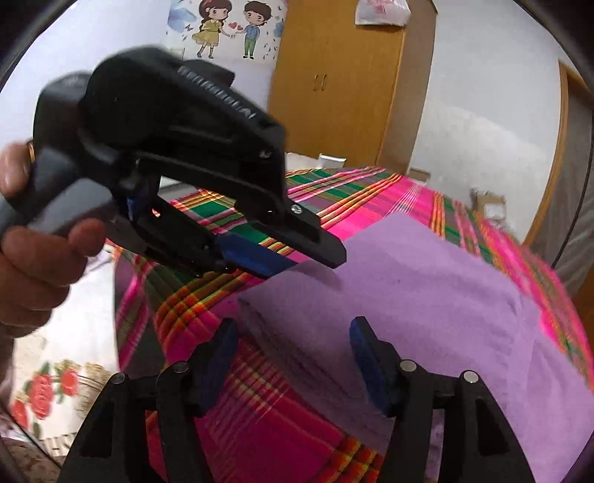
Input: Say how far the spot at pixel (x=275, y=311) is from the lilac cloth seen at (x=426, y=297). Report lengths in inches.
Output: 4.2
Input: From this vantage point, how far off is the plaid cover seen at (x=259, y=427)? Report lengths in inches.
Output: 3.5
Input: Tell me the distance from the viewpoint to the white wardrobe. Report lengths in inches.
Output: not in this picture
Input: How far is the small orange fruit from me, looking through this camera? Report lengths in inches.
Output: no small orange fruit in view
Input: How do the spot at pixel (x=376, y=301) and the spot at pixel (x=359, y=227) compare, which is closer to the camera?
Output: spot at pixel (x=376, y=301)
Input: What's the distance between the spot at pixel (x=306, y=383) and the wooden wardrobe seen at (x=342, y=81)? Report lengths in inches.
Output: 48.6
